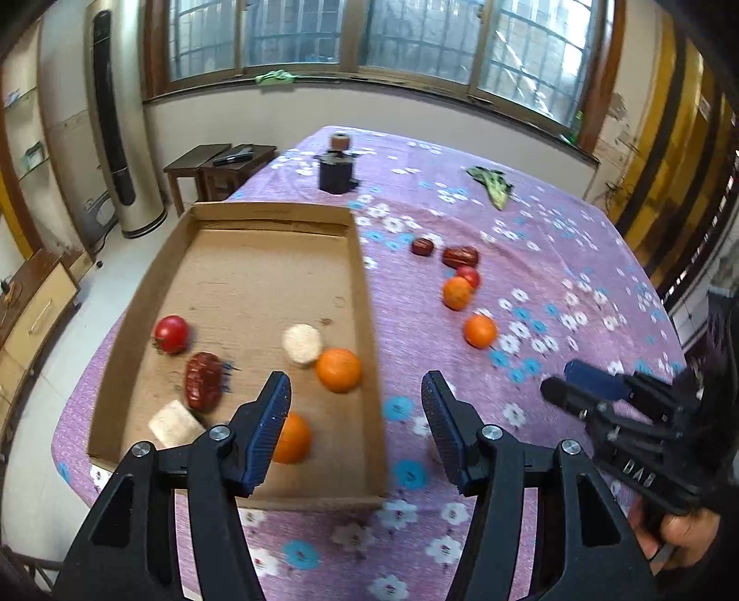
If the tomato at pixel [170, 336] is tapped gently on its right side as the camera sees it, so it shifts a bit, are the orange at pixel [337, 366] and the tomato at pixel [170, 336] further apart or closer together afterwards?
Further apart.
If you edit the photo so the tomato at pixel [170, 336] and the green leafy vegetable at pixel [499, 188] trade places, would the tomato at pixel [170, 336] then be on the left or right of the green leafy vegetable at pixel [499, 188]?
Right.
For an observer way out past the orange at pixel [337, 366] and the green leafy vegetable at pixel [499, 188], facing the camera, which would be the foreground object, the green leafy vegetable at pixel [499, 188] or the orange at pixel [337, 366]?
The green leafy vegetable.
